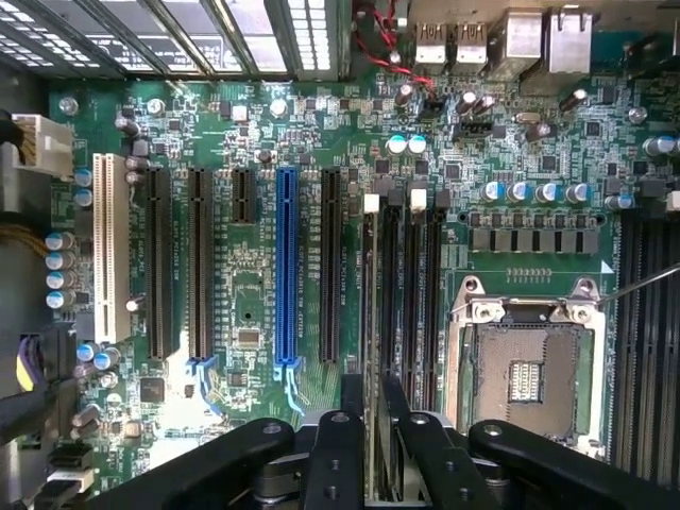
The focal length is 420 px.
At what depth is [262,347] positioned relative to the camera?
0.669 ft

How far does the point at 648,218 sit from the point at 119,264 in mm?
245

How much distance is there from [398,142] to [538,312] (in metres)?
0.105

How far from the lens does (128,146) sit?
198 millimetres

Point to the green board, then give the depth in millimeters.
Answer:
(247,282), 202 millimeters

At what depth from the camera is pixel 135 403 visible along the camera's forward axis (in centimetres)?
20.5

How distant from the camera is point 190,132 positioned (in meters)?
0.199

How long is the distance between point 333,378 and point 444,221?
9.3cm

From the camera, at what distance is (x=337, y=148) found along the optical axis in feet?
0.653

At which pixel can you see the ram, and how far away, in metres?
(371,350), 0.202 metres

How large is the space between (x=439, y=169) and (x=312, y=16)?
0.091 m

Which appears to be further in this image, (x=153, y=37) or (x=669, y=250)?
(x=669, y=250)

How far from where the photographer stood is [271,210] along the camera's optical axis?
7.90 inches

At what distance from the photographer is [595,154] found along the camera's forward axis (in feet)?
0.650

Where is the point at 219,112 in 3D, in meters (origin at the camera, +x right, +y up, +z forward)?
(-0.057, 0.070, 0.198)

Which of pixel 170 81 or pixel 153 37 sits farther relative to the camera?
pixel 170 81

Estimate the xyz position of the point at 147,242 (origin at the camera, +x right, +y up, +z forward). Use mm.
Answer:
(-90, 8, 196)

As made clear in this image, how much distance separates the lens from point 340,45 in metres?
0.162
